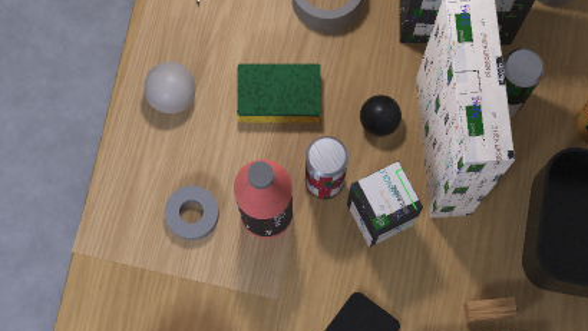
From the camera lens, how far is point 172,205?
1.338 meters

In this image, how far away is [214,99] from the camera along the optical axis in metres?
1.394

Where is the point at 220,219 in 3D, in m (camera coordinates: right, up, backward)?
(-0.099, -0.073, -1.352)

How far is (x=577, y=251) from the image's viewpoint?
4.378ft

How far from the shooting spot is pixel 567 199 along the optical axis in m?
1.352

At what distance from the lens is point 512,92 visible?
1.286m

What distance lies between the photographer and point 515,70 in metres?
1.261

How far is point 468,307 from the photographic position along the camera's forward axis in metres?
1.287

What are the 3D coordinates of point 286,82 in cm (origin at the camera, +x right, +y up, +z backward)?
(-1.0, 11.2, -136.0)

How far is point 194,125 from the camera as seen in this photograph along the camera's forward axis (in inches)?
54.53

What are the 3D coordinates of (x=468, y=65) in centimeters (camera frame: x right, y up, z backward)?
(19.1, 11.0, -109.4)

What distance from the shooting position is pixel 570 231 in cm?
134.1
